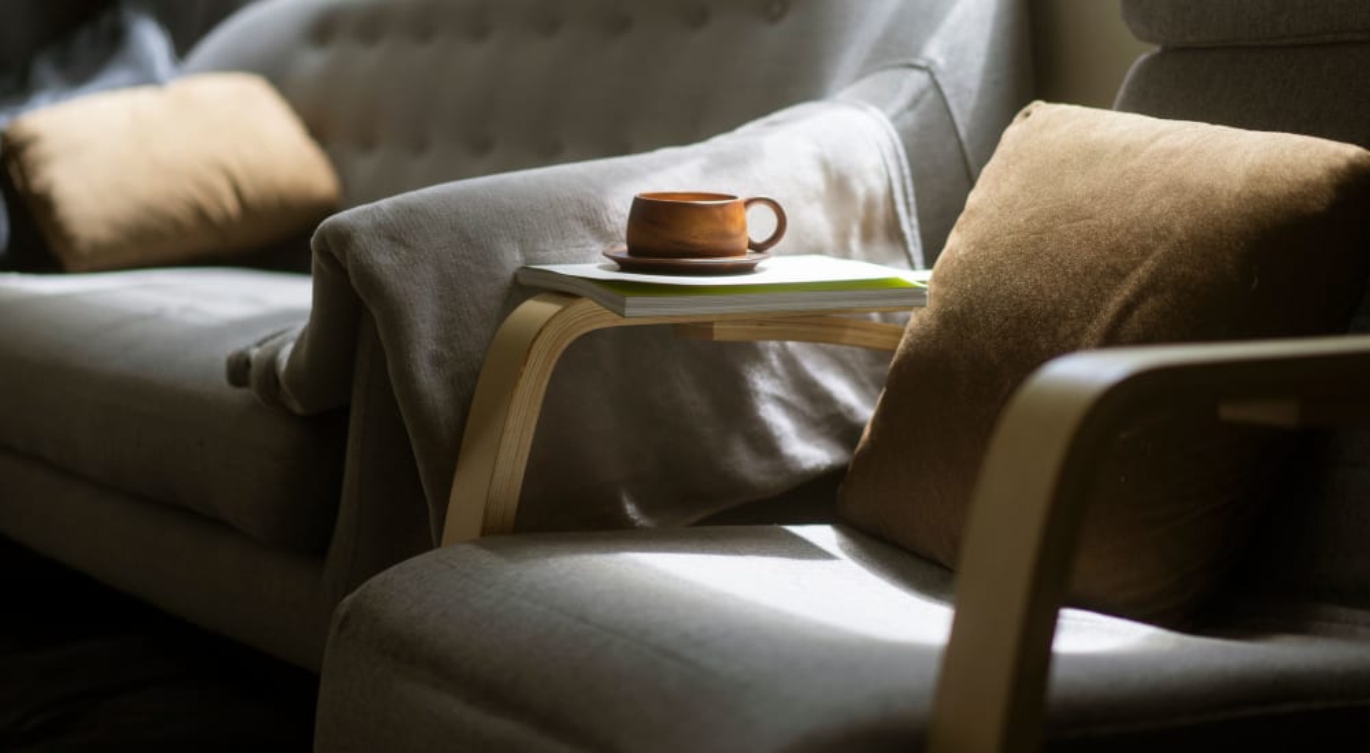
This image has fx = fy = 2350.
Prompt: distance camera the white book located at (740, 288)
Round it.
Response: Roughly 6 feet from the viewpoint.

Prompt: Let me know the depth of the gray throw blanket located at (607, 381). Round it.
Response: Maybe 6 feet.

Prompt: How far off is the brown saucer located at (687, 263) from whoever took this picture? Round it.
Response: Looks like 6 feet.

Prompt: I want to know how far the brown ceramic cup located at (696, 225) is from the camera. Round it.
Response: Roughly 6 feet from the viewpoint.

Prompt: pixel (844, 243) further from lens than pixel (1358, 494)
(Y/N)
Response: Y

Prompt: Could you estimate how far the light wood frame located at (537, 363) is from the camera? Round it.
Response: It's roughly 6 feet from the lens.

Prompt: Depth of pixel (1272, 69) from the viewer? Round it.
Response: Somewhere near 6 feet.

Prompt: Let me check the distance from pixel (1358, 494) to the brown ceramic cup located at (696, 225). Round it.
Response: 2 feet or so.

